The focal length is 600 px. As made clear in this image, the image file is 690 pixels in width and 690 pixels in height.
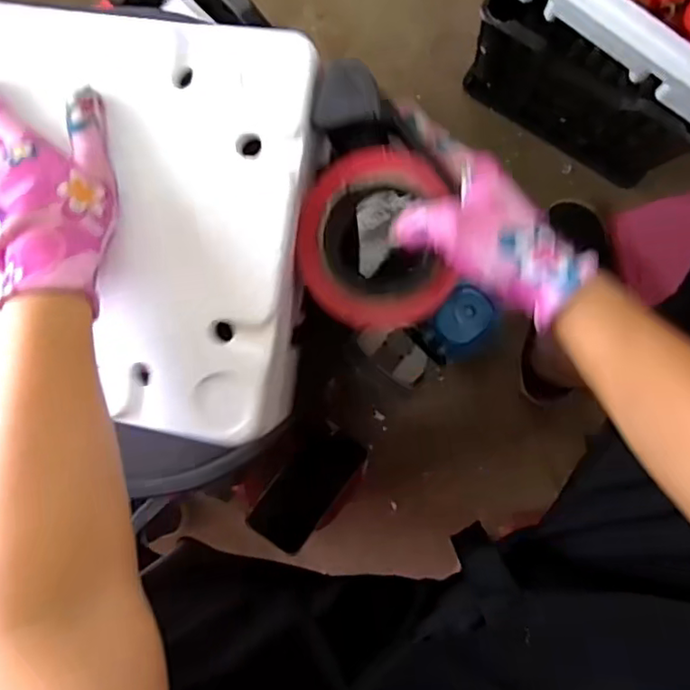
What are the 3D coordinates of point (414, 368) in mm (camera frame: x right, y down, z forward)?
(75, 25, 643)

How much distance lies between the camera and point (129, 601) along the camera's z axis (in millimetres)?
307

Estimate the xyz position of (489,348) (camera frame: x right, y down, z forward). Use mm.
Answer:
(185, 4, 766)

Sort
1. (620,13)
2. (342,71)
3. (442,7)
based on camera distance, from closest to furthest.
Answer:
(342,71), (620,13), (442,7)

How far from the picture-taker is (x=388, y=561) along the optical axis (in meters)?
0.801

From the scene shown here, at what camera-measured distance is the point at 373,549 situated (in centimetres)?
80.2

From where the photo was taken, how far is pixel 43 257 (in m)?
0.345

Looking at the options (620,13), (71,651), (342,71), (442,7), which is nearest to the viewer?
(71,651)

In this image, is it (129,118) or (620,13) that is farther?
(620,13)

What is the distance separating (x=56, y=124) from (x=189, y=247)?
0.121m

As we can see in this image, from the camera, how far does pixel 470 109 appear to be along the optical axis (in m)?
0.760

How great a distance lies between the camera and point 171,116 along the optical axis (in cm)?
38.6

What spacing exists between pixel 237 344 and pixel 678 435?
0.262 m

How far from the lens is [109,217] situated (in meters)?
0.375

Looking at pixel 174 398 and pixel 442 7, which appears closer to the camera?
pixel 174 398

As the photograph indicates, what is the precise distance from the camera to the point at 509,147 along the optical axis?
76.3 cm

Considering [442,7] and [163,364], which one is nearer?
[163,364]

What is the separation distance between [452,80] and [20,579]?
70.6 centimetres

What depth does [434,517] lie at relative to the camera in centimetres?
80.4

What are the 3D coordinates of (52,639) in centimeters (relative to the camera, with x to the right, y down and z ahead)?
(-13.6, 13.7, 28.0)

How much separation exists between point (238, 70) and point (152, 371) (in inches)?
7.88

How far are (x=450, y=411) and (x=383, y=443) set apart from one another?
99 mm

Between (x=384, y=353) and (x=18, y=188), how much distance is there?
0.380m
